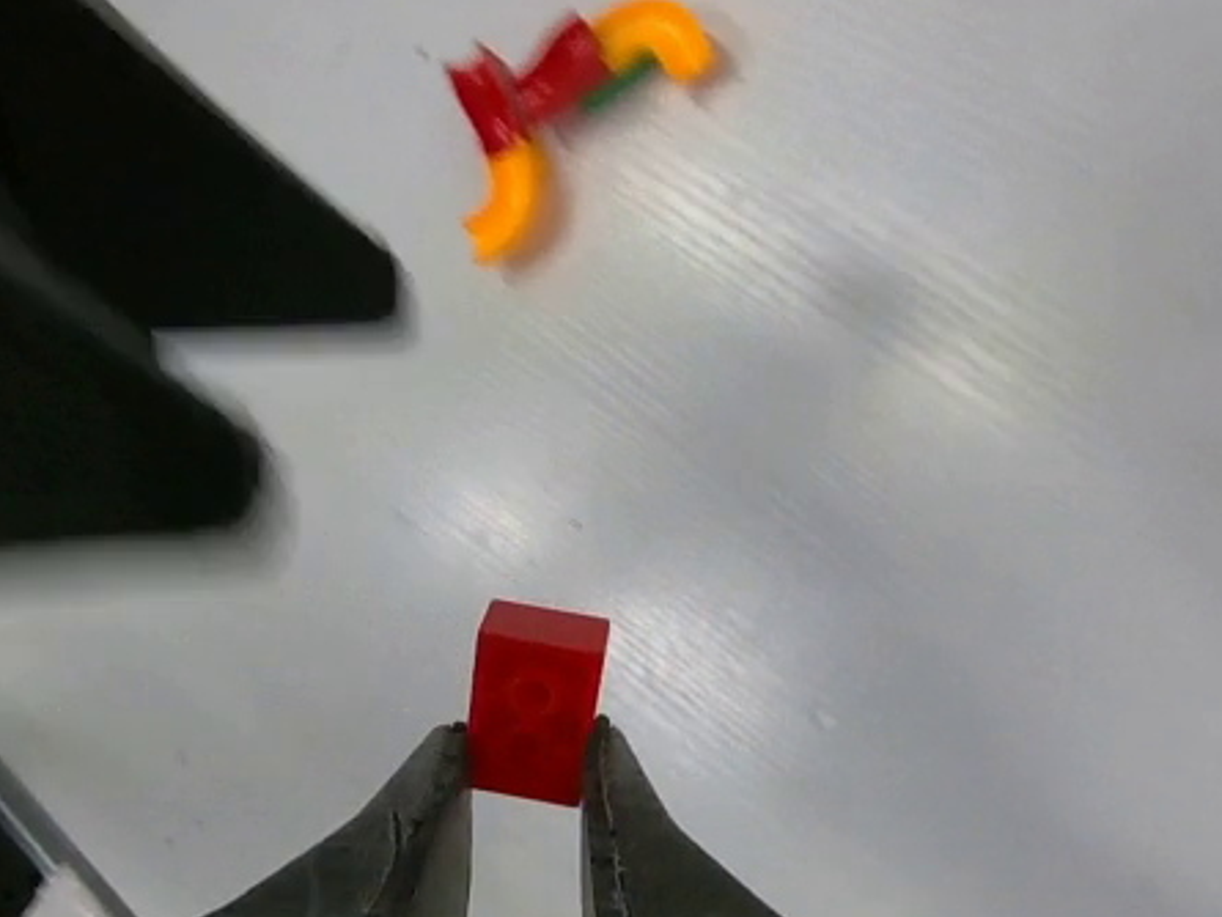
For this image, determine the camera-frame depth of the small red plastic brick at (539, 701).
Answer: 14 centimeters or so.
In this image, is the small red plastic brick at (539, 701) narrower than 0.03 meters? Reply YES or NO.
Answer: YES
